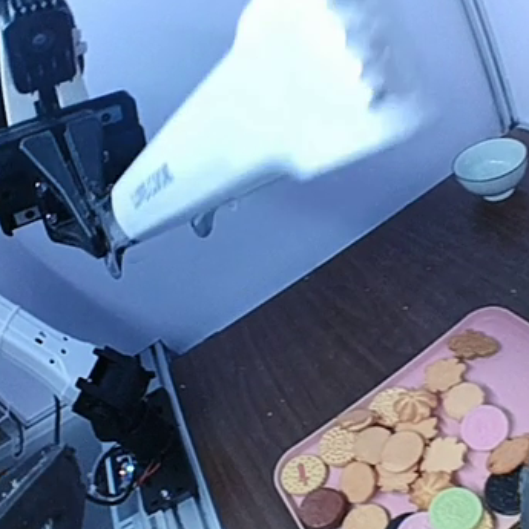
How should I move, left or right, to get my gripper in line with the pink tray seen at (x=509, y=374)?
Right.

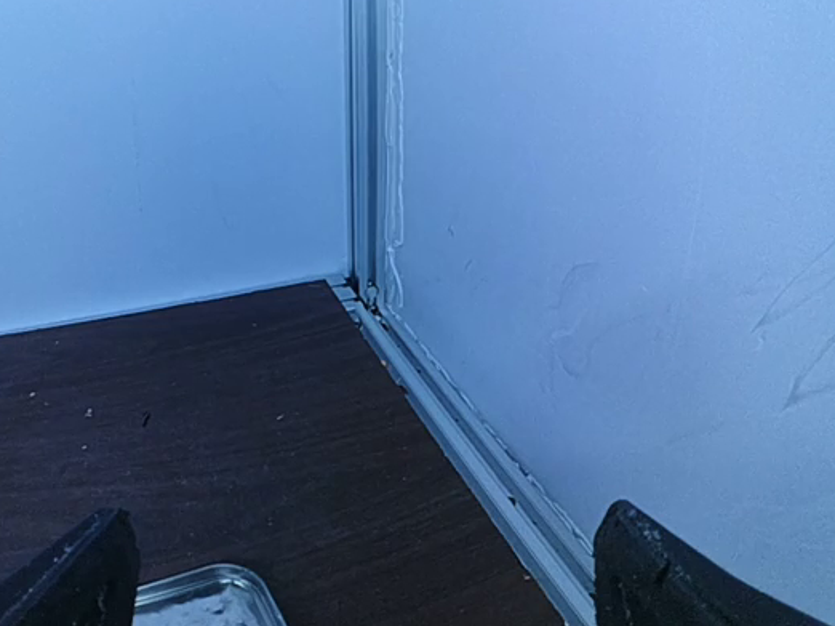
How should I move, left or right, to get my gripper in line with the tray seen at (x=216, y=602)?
Left.

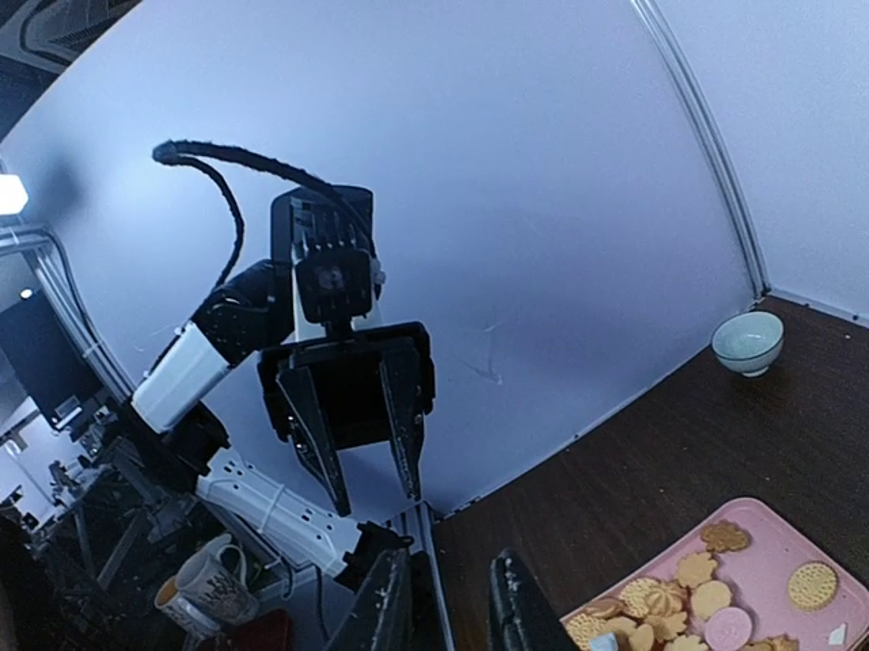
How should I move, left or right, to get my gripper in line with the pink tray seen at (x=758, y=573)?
Right.

